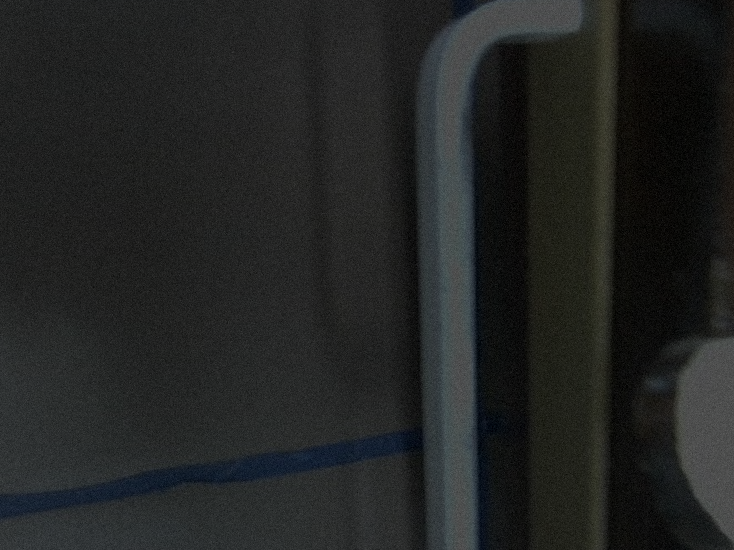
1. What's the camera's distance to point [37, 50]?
10.2 inches
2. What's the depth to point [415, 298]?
13.0 inches
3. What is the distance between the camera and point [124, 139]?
10.9 inches
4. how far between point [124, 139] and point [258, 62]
2.2 inches
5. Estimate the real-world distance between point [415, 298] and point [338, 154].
2.7 inches
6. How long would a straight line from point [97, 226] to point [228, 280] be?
2.1 inches
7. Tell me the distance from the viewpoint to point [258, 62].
11.4 inches
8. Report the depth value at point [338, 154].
12.1 inches
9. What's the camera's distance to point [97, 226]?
10.9 inches
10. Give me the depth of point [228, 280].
11.8 inches
